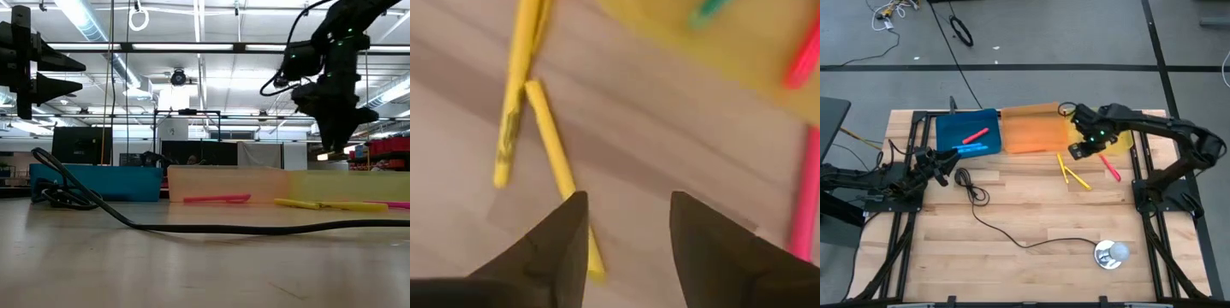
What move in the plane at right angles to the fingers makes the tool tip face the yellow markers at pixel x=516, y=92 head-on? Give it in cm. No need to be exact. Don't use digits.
six centimetres left, one centimetre up

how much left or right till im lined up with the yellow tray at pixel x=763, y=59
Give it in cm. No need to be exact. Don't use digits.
eight centimetres right

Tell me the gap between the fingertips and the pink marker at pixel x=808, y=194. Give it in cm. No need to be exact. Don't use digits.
fourteen centimetres

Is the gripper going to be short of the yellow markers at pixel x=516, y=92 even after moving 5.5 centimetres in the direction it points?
yes

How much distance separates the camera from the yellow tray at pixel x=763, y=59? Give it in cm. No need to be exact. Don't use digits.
eighteen centimetres

